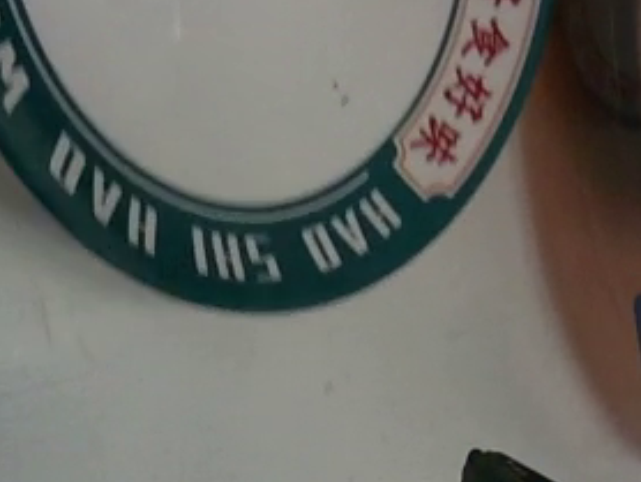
Input: What distance is there between the surface at (187, 234) and the surface at (506, 268)?
(A) 8.5 cm
(B) 15.0 cm
Output: B
Input: What's the camera depth reading for the surface at (162, 86)?
(A) 6.1 cm
(B) 22.3 cm
(C) 3.2 cm
(D) 11.7 cm
Output: B
Input: How much distance separates the camera from the surface at (187, 234)?
(A) 38.8 cm
(B) 22.3 cm
Output: B
Input: Compared with the surface at (340, 404), is the surface at (506, 268) farther from the camera?
(A) No
(B) Yes
Output: B
Input: Depth to the surface at (374, 217), please.
(A) 41.1 cm
(B) 63.6 cm
(C) 26.5 cm
Output: C
Input: Depth of the surface at (441, 386) from the viewer?
(A) 14.9 cm
(B) 150.1 cm
(C) 32.2 cm
(D) 69.5 cm
Output: C
Input: I need the actual distance from the surface at (374, 217) to the surface at (441, 386), not the on-screen one.
(A) 8.5 cm
(B) 4.8 cm
Output: A
